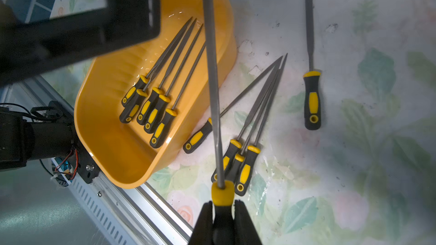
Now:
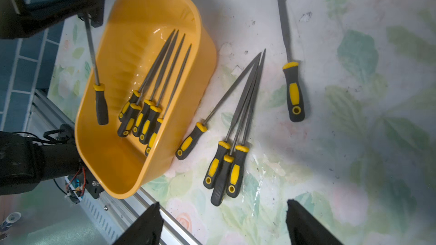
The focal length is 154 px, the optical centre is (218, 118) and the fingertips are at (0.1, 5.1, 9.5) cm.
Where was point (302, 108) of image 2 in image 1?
[319, 118]
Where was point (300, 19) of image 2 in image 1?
[326, 29]
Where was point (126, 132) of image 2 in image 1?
[129, 118]
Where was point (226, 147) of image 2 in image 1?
[238, 146]
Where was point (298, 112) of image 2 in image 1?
[315, 121]
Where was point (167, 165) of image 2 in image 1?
[173, 157]
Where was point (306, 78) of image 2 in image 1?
[324, 88]
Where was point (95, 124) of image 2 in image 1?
[96, 106]
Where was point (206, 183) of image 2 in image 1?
[215, 179]
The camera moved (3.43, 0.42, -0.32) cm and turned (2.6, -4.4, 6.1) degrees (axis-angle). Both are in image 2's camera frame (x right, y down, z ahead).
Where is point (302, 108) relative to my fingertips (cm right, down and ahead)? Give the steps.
In image 1: (319, 118)
Lens distortion: small
Corrected for the turn = (319, 118) rotated by (-2.6, 4.4, -6.1) degrees = (337, 113)
Shift in x = 337 - 302 = 35 px
Pixels from centre = 337 - 218 = 119 px
Depth = (focal length · move right - pixels from centre · move ahead) / shift = (154 · 3.43 - 119 · (-0.32)) / 35 = (528.22 - (-38.08)) / 35 = 566.3 / 35 = 16.2 cm
Right of the camera = (x - centre x) · depth / focal length = (302 - 218) · 16.2 / 154 = 8.8 cm
Down from the camera = (y - centre y) · depth / focal length = (108 - 118) · 16.2 / 154 = -1.1 cm
Offset = (right, down, depth) - fingertips = (8.8, -1.1, 16.2) - (0.1, 5.1, 9.5) = (8.7, -6.2, 6.7) cm
Between the fingers? no
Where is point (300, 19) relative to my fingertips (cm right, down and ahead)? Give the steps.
In image 1: (326, 29)
Lens distortion: small
Corrected for the turn = (326, 29) rotated by (-2.6, 4.4, -6.1) degrees = (331, 22)
Shift in x = 331 - 300 = 31 px
Pixels from centre = 331 - 218 = 113 px
Depth = (focal length · move right - pixels from centre · move ahead) / shift = (154 · 3.43 - 113 · (-0.32)) / 31 = (528.22 - (-36.16)) / 31 = 564.38 / 31 = 18.2 cm
Right of the camera ≈ 9.7 cm
Down from the camera ≈ -10.9 cm
Offset = (right, down, depth) - fingertips = (9.7, -10.9, 18.2) - (0.1, 5.1, 9.5) = (9.6, -16.0, 8.7) cm
Between the fingers? no
